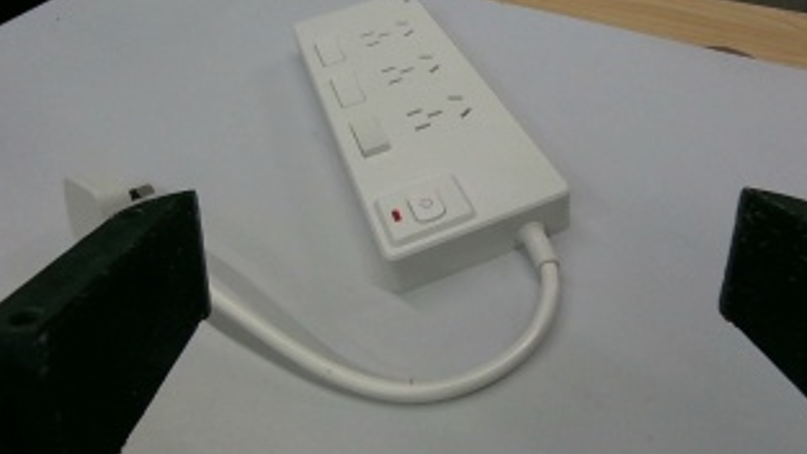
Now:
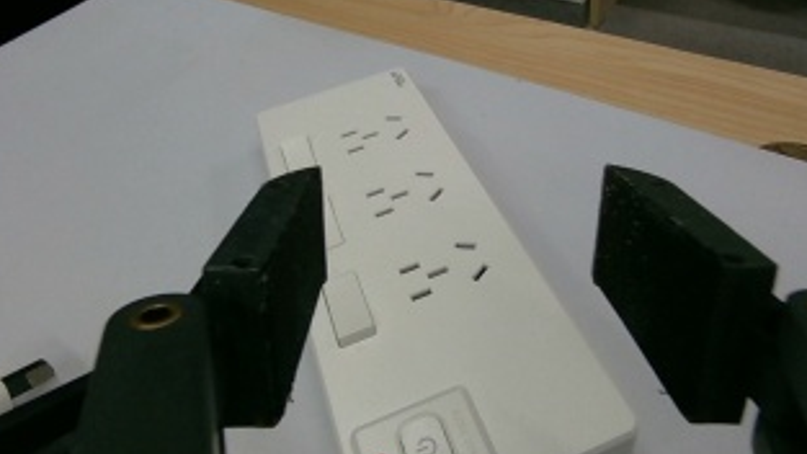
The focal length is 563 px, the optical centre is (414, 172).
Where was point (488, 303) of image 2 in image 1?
[471, 129]
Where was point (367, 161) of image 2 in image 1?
[381, 50]
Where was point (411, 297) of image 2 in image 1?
[415, 128]
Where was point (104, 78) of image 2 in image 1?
[159, 12]
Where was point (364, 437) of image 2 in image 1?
[383, 202]
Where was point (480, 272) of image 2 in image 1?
[466, 112]
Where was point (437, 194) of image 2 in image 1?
[434, 69]
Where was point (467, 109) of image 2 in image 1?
[461, 24]
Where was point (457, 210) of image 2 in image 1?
[449, 77]
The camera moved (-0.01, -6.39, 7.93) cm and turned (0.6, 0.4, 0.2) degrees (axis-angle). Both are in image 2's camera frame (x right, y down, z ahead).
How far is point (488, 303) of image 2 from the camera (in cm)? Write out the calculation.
In image 1: (471, 129)
Lens distortion: small
Without the rotation = (471, 129) rotated by (-0.6, -0.4, -0.2) degrees = (467, 135)
Disparity in y = 135 - 303 = -168 px
Pixels from centre = 135 - 172 = -37 px
Depth = (focal length · move down - pixels from centre · move ahead) / disparity = (563 · (-6.39) - (-37) · 7.93) / (-168) = (-3597.57 - (-293.41)) / (-168) = -3304.16 / (-168) = 19.7 cm
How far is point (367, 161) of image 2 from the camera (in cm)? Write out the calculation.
In image 1: (381, 50)
Lens distortion: small
Without the rotation = (381, 50) rotated by (-0.6, -0.4, -0.2) degrees = (377, 56)
Disparity in y = 56 - 161 = -105 px
Pixels from centre = 56 - 172 = -116 px
Depth = (focal length · move down - pixels from centre · move ahead) / disparity = (563 · (-6.39) - (-116) · 7.93) / (-105) = (-3597.57 - (-919.88)) / (-105) = -2677.69 / (-105) = 25.5 cm
